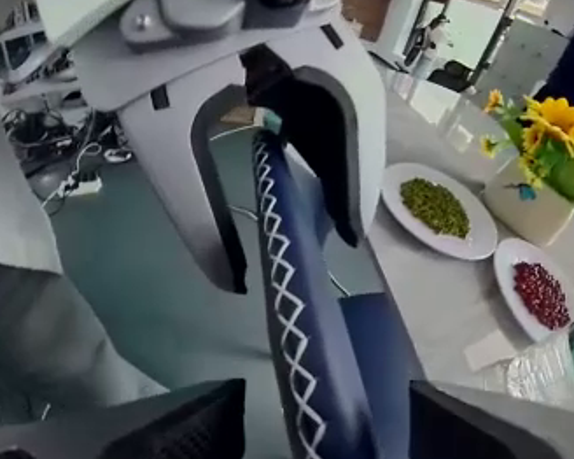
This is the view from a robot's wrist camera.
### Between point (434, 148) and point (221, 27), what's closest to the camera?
Point (221, 27)

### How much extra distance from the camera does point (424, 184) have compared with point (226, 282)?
Around 6.7 inches

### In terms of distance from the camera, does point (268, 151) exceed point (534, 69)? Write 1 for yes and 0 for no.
0

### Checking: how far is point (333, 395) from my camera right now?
Around 2.4 inches

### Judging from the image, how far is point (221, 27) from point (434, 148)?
Around 16.2 inches

